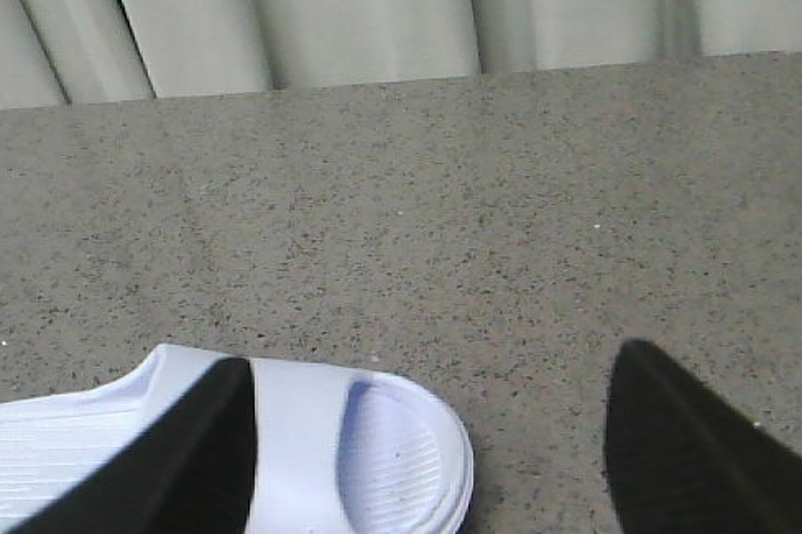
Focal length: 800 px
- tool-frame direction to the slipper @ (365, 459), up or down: Down.
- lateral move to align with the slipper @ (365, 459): 2.6cm to the left.
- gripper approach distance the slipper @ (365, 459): 16.5cm.
